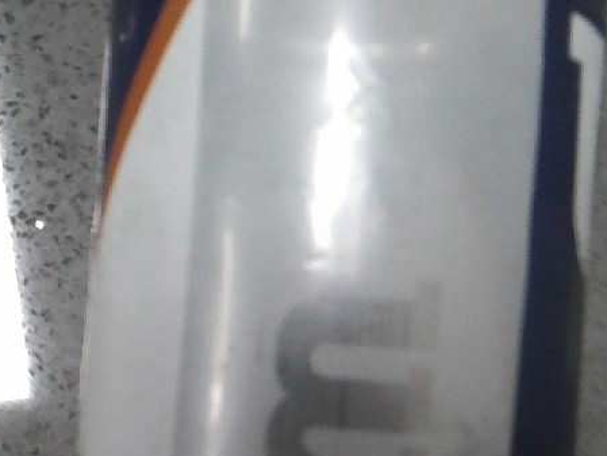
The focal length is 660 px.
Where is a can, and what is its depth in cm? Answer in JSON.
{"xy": [331, 341], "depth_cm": 6.2}
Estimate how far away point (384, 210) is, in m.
0.062
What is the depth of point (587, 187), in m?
0.069
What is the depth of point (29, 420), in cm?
18.0
